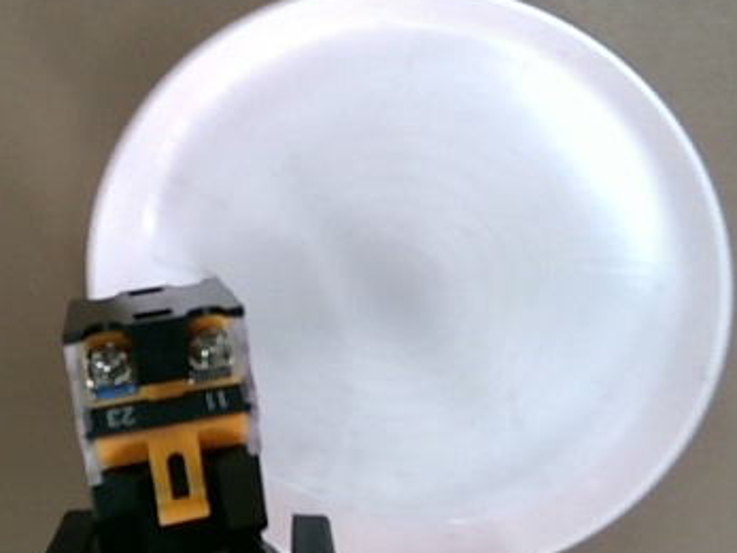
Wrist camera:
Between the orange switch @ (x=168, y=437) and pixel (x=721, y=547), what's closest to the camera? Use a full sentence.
Of the orange switch @ (x=168, y=437) and pixel (x=721, y=547), the lower depth value goes to the orange switch @ (x=168, y=437).
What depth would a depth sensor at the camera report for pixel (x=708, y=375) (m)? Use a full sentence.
From the lens, pixel (x=708, y=375) is about 0.243 m away.
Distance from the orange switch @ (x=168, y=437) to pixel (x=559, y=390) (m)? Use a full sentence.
A straight line from pixel (x=559, y=390) to the orange switch @ (x=168, y=437) would be 0.157 m long.
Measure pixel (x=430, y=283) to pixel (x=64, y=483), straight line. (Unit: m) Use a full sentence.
The distance of pixel (x=430, y=283) from pixel (x=64, y=483) is about 0.156 m.
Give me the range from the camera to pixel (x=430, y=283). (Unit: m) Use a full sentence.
From where the picture was taken, pixel (x=430, y=283) is about 0.257 m away.
